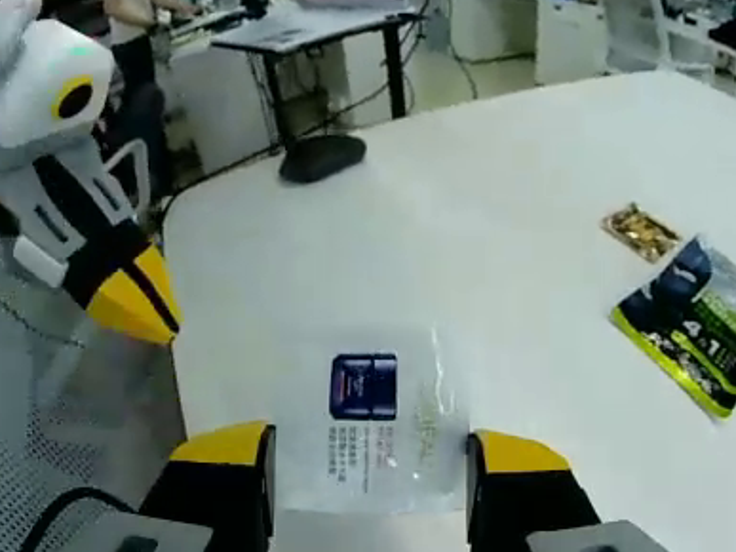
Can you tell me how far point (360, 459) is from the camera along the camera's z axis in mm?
126

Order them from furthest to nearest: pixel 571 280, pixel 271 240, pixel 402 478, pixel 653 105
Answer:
1. pixel 653 105
2. pixel 271 240
3. pixel 571 280
4. pixel 402 478

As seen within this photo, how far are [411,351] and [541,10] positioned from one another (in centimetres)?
301.2

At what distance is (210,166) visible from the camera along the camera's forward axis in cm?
173.0

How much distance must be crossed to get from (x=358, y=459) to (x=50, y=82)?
0.20m

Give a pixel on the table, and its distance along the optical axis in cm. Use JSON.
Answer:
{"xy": [546, 227], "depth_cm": 31.7}

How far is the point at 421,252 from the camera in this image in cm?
31.2

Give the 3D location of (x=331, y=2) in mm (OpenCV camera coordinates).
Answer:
(-69, -526, 648)

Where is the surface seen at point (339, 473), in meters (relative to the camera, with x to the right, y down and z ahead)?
(-0.009, 0.066, 0.124)

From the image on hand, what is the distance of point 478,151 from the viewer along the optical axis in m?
0.42

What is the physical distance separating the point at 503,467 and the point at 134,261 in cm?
19.8

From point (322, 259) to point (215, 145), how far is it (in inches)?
63.38

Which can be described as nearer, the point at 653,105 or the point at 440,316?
the point at 440,316

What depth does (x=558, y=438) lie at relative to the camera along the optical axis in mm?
188

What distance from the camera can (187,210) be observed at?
1.321 ft

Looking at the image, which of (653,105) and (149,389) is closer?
(149,389)

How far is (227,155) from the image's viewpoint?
172.0 cm

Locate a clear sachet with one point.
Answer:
(375, 427)

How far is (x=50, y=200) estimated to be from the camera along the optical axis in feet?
0.51
